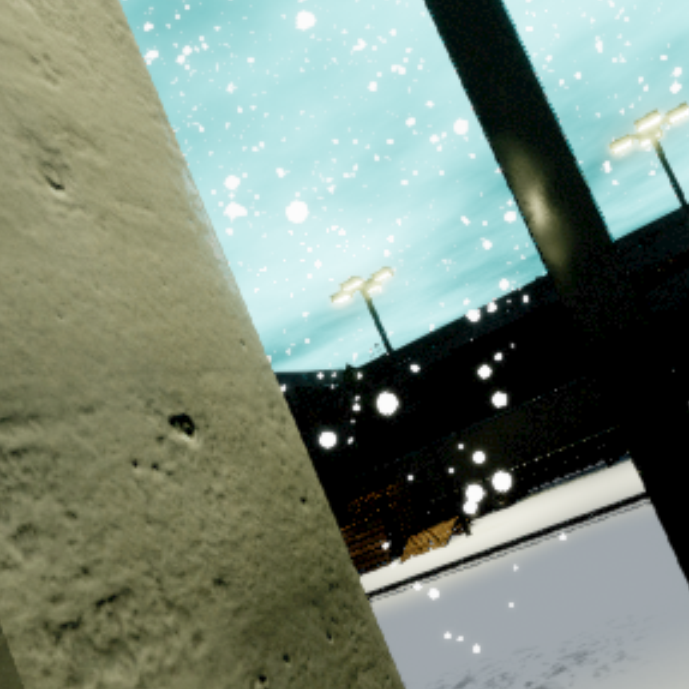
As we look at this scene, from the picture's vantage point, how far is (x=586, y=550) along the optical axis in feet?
55.0

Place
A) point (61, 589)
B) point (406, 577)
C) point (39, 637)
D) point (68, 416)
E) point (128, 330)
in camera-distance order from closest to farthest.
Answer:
point (39, 637)
point (61, 589)
point (68, 416)
point (128, 330)
point (406, 577)

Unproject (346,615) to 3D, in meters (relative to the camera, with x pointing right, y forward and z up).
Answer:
(0.01, 1.57, -0.58)

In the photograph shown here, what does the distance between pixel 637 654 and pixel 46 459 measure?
386 inches

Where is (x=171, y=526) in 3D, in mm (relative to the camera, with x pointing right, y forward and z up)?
(-282, 1244, -304)

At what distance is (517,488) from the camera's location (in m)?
32.4

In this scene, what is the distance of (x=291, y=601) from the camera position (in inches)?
56.3

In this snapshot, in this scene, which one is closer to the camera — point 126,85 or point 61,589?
point 61,589

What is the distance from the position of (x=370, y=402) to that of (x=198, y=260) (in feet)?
169

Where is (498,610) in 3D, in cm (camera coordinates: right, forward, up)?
(304, 1463, -531)

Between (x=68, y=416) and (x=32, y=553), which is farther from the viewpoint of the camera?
(x=68, y=416)

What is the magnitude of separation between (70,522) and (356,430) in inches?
1939

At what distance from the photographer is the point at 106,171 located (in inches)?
61.8

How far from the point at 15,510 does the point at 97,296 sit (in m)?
0.46

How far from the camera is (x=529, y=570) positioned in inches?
683

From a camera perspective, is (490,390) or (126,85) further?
(490,390)

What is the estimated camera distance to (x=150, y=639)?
1.09 meters

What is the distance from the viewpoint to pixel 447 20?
215cm

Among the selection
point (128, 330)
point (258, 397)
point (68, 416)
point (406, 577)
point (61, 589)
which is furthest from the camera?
point (406, 577)

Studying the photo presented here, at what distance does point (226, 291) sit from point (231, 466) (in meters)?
0.47

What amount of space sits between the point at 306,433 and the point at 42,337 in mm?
42586

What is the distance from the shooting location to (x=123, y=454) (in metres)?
1.23

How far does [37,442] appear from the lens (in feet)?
3.58
